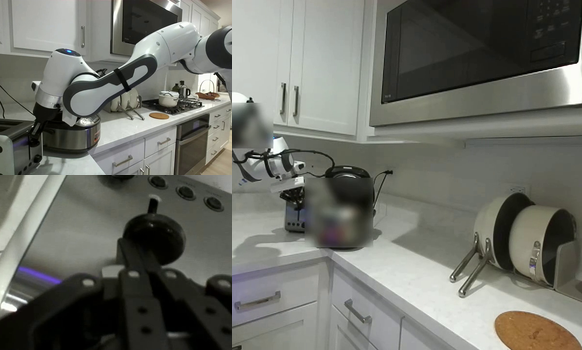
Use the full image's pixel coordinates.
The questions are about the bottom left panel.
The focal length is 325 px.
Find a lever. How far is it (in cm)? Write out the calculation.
Location: (162, 233)
Endpoints: (139, 215), (182, 254)
Size in pixels = √((182 − 139)² + (254 − 215)²) = 58 px
Real size ≈ 2.9 cm
Distance from the camera = focal length × real size ÷ size in pixels = 325 × 2.9 ÷ 58 = 16.2 cm
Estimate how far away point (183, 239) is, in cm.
16.4
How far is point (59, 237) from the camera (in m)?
0.191
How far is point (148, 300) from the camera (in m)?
0.103
